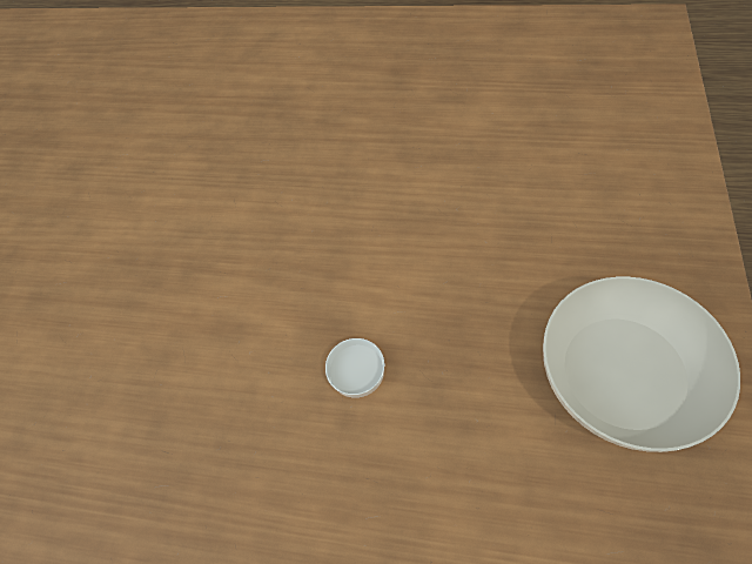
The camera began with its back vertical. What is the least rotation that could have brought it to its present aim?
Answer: 60 deg.
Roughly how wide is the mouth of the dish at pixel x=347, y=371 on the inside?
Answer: 58 mm.
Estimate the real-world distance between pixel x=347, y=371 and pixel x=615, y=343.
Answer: 271 mm.
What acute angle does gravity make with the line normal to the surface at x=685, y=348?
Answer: 41 deg.
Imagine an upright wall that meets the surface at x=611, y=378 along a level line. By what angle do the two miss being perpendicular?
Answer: 0 deg.
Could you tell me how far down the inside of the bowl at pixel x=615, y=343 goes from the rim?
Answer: 40 mm.
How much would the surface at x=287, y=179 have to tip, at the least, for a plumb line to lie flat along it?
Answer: 90 deg.
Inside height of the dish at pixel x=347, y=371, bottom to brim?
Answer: 12 mm.
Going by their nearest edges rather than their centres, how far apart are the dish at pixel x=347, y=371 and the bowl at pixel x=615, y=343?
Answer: 154 mm.
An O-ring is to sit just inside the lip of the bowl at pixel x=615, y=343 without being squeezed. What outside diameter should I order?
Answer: 162 mm.
